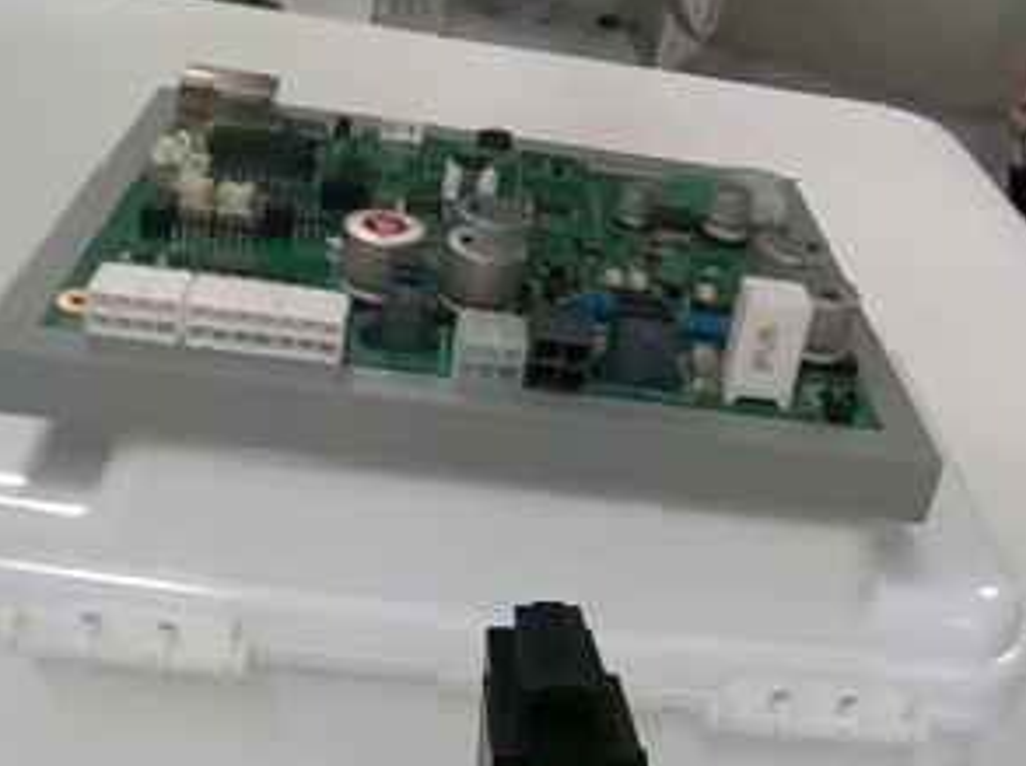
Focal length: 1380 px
Which direction, left or right as seen in the image, should the white block at (772, 327) be nudged to get it closer to the white connector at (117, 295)?
Answer: left
If the camera turned away from the white connector by mistake, from which edge of the view would the white connector leave, left or right?
Answer: left
